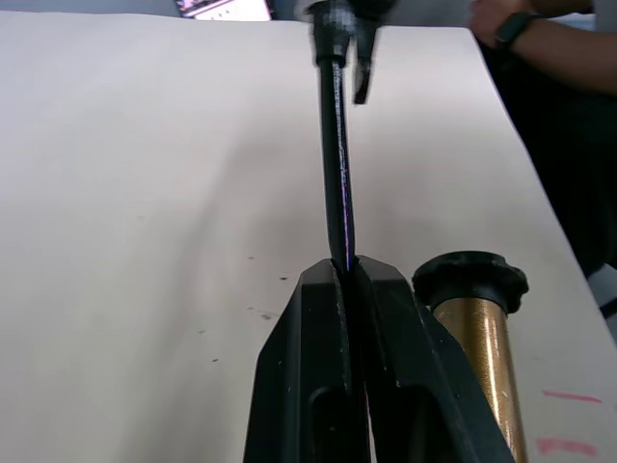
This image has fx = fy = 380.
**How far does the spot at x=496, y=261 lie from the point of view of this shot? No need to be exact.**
13 centimetres

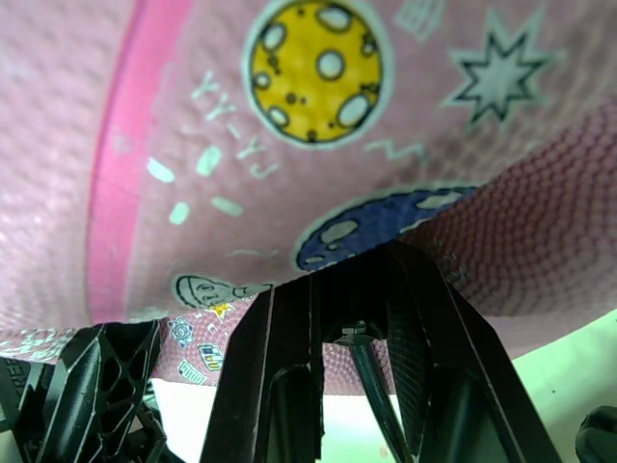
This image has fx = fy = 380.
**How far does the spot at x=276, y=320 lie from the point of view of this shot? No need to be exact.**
6 centimetres

